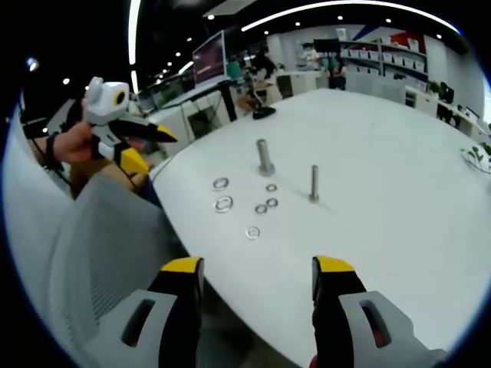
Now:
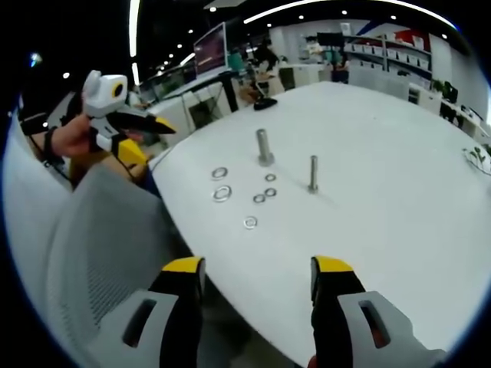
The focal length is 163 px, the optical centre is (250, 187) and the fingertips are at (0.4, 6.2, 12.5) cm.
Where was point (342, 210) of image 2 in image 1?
[343, 218]
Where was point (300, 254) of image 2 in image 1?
[301, 261]
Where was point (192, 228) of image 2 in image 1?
[193, 237]
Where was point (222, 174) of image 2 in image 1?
[223, 184]
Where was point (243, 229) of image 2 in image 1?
[245, 239]
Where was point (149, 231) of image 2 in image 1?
[150, 241]
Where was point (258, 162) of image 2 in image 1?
[259, 172]
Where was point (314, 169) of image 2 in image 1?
[315, 178]
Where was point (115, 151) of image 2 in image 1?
[118, 160]
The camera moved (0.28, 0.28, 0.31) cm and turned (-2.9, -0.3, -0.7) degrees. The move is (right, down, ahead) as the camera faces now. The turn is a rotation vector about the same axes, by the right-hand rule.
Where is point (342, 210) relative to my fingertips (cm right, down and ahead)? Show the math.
Match in image 1: (343, 218)
Lens distortion: too large to triangulate
Depth: about 19.7 cm
Right of the camera: about 12.5 cm
Down from the camera: about 3.1 cm
Offset = (right, down, depth) - fingertips = (12.5, 3.1, 19.7) - (0.4, 6.2, 12.5) = (12.1, -3.1, 7.2) cm
Between the fingers? no
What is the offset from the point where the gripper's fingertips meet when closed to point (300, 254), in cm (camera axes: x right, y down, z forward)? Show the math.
Match in image 1: (301, 261)
Lens distortion: too large to triangulate
Depth: about 17.1 cm
Right of the camera: about 5.7 cm
Down from the camera: about 7.8 cm
Offset = (right, down, depth) - fingertips = (5.7, 7.8, 17.1) - (0.4, 6.2, 12.5) = (5.3, 1.6, 4.6) cm
Between the fingers? no
